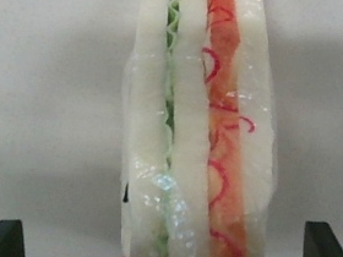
Query: What is the distance between the camera and the sandwich located at x=200, y=182 in inches? Number only.
Result: 5.8
Query: How much is the distance from the point at x=177, y=185 to the sandwich located at x=200, y=182 in inches? Number only.
Result: 0.3
Query: Which sits further from the lens, the point at x=169, y=179 or the point at x=321, y=119?
Result: point at x=321, y=119
